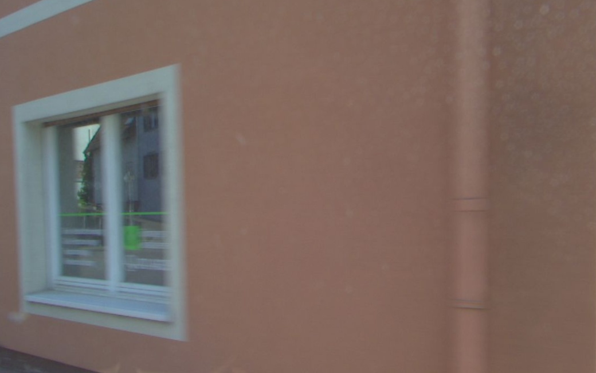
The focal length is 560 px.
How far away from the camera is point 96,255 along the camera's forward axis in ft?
14.9

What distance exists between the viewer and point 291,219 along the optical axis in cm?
311

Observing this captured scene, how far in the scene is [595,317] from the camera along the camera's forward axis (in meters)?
4.81

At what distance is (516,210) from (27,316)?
403cm

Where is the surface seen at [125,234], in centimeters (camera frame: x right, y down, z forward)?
(-123, 33, 402)

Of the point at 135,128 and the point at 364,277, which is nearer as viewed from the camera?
the point at 364,277

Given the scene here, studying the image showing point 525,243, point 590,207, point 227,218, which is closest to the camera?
point 525,243

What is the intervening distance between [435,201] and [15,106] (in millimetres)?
3927

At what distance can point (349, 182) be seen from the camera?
279cm

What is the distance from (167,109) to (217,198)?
2.33 ft

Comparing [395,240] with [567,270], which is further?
[567,270]

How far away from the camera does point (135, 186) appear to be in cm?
395

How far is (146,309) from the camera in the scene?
384 centimetres

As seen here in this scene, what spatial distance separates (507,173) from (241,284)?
1.62 m

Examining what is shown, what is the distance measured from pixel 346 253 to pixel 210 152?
3.85 ft

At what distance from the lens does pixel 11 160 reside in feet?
17.8

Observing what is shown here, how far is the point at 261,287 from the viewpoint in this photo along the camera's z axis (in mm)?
3208

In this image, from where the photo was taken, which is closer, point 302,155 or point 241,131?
point 302,155

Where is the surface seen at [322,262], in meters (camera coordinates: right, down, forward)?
(0.13, 0.39, 2.97)

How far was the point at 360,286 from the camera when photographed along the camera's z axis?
110 inches

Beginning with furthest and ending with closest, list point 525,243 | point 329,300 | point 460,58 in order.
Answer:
1. point 525,243
2. point 329,300
3. point 460,58

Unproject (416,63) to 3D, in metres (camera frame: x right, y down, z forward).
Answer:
(0.55, -0.54, 2.66)

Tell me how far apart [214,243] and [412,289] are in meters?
1.36
